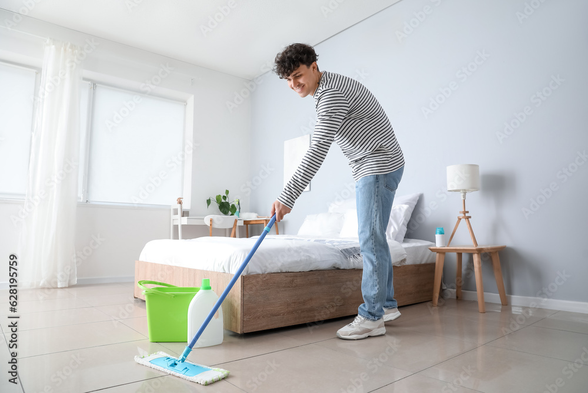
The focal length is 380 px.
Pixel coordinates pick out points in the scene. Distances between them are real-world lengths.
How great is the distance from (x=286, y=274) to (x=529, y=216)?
1822mm

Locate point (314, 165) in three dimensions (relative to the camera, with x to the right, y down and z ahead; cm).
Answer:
(9, -14, 170)

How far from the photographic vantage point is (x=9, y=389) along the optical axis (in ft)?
3.77

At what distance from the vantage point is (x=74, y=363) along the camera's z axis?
1.40m

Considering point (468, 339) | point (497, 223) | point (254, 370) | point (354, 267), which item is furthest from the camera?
point (497, 223)

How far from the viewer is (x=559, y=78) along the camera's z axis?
8.30 feet

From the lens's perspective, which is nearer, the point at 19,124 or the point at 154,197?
the point at 19,124

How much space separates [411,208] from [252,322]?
1836mm

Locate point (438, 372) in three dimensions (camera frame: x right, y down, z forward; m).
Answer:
(0.51, 0.61, 1.34)

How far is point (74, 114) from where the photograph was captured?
389cm

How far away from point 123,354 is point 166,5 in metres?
3.35

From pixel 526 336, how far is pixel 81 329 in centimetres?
220

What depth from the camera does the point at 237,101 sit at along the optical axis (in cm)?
541

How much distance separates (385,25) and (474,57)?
1.04 metres

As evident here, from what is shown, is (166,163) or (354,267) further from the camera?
(166,163)

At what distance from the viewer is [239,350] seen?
5.24 ft

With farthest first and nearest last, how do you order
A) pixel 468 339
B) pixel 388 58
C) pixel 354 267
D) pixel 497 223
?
pixel 388 58 → pixel 497 223 → pixel 354 267 → pixel 468 339

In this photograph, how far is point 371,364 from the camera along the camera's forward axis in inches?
55.6

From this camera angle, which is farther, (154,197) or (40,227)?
(154,197)

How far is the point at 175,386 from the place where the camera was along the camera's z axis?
119 centimetres

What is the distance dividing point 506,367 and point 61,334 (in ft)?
6.37

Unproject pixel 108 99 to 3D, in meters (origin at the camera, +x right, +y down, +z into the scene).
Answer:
(-2.19, -1.15, 4.50)

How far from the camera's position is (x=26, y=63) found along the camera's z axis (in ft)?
13.1
